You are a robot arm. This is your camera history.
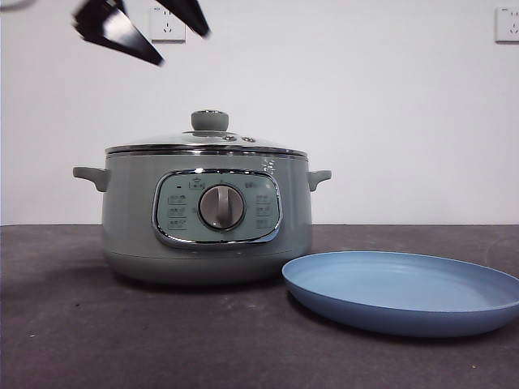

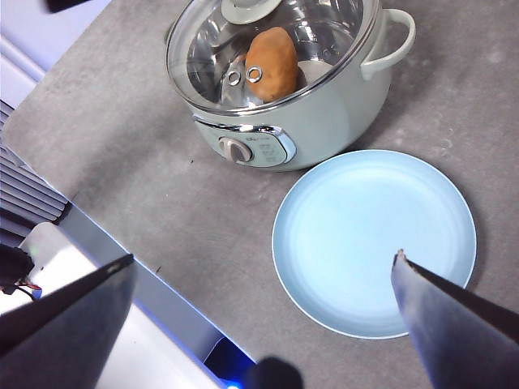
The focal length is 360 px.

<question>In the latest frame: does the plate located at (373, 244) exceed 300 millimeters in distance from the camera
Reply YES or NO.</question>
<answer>YES</answer>
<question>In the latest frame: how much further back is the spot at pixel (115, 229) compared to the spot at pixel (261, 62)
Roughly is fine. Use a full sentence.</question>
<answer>The distance from the camera to the spot at pixel (115, 229) minus the distance to the spot at pixel (261, 62) comes out to 112 millimeters.</answer>
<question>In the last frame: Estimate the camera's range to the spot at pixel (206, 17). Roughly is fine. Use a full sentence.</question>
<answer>The spot at pixel (206, 17) is at a depth of 453 millimeters.</answer>
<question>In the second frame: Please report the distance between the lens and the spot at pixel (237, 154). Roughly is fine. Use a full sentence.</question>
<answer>The spot at pixel (237, 154) is at a depth of 404 millimeters.</answer>
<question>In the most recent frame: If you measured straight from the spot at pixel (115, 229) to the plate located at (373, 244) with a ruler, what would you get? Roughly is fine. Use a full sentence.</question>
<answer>Going straight from the spot at pixel (115, 229) to the plate located at (373, 244) covers 359 millimeters.</answer>
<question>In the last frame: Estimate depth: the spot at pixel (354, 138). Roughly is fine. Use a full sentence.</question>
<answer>Relative to the camera, the spot at pixel (354, 138) sits at a depth of 417 millimeters.</answer>
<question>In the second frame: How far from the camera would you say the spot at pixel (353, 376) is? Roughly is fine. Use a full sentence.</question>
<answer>Measured from the camera, the spot at pixel (353, 376) is 348 millimeters away.</answer>
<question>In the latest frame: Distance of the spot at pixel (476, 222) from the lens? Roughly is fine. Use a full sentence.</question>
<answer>Judging by eye, the spot at pixel (476, 222) is 367 millimeters from the camera.</answer>
